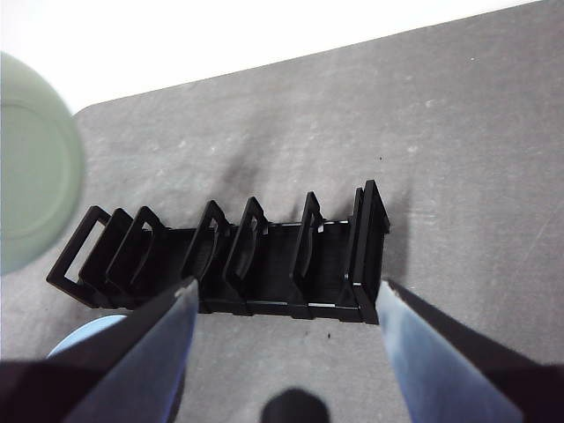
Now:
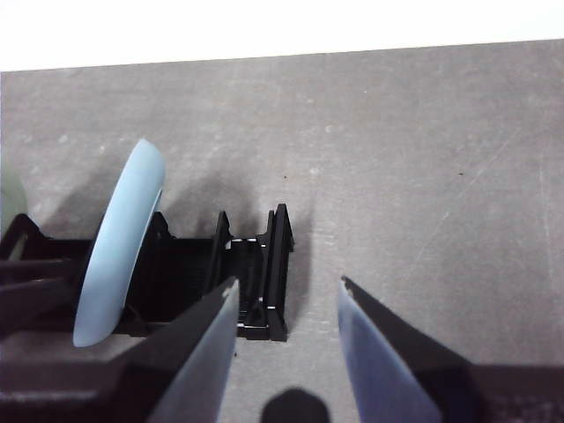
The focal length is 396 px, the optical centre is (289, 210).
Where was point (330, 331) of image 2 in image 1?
hidden
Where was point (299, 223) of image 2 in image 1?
[395, 203]
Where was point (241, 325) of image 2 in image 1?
[332, 306]
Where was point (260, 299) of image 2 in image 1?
[346, 277]
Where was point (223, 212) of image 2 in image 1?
[311, 193]
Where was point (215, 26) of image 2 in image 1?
[310, 21]
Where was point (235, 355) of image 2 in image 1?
[327, 337]
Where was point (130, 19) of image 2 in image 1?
[234, 29]
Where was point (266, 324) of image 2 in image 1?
[357, 305]
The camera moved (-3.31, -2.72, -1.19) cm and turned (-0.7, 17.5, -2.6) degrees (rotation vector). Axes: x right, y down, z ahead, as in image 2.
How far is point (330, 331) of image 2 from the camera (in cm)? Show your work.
In image 1: hidden, so can't triangulate
Estimated depth ≈ 40.6 cm
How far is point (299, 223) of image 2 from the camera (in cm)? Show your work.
In image 1: (395, 203)
Lens distortion: small
With the camera's turn undone = (395, 203) rotated by (0.7, -17.5, 2.6) degrees = (272, 200)
Parallax in x = 272 - 299 = -27 px
Pixels from centre = 272 - 289 = -17 px
Depth = (focal length × move right - pixels from centre × move ahead) / parallax = (396 × (-3.31) - (-17) × (-1.19)) / (-27) = (-1310.76 - 20.23) / (-27) = -1330.99 / (-27) = 49.3 cm
